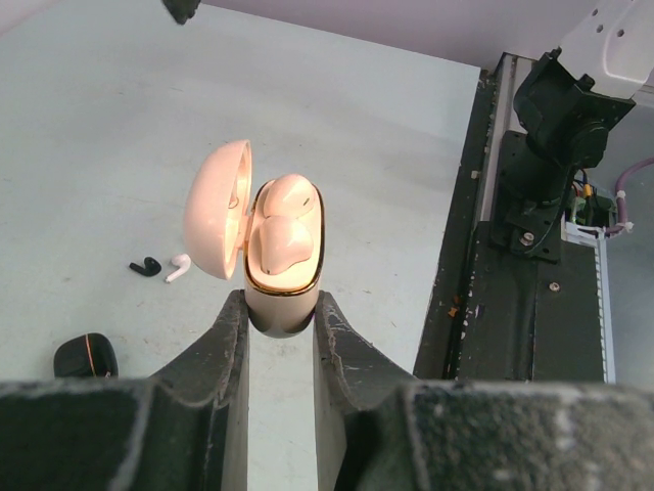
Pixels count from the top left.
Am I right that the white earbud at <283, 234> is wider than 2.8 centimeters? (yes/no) no
